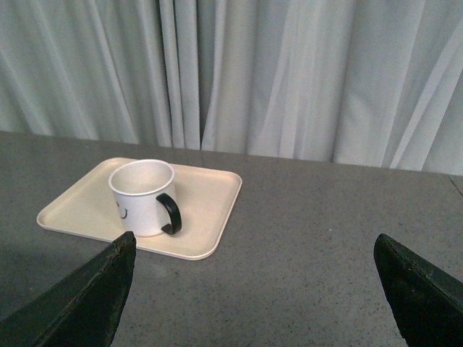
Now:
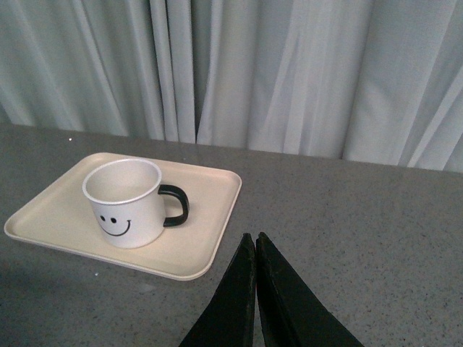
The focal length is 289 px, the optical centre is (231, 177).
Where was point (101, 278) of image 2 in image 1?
hidden
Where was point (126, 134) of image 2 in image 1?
[137, 142]
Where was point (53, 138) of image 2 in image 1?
[71, 146]
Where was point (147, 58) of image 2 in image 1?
[158, 74]
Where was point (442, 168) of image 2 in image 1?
[420, 169]
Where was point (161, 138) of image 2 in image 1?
[169, 145]
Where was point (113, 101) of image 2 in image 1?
[126, 112]
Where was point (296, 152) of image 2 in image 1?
[291, 156]
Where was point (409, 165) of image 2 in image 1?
[391, 166]
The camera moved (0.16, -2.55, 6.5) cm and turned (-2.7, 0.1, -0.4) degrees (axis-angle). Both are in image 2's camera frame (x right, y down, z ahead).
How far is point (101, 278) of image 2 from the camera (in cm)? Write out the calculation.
Same point in image 1: hidden, so can't triangulate
Depth by eye: about 34.5 cm
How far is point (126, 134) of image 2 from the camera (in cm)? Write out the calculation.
Same point in image 1: (137, 142)
Lens distortion: small
Corrected for the turn = (137, 142) rotated by (2.7, -0.1, 0.4) degrees = (136, 127)
Shift in x = 136 - 126 = 10 px
Pixels from centre = 136 - 231 = -95 px
Depth = (focal length * move right - pixels from centre * move ahead) / shift = (289 * 0.16 - (-95) * 6.5) / 10 = (46.24 - (-617.5)) / 10 = 663.74 / 10 = 66.4 cm
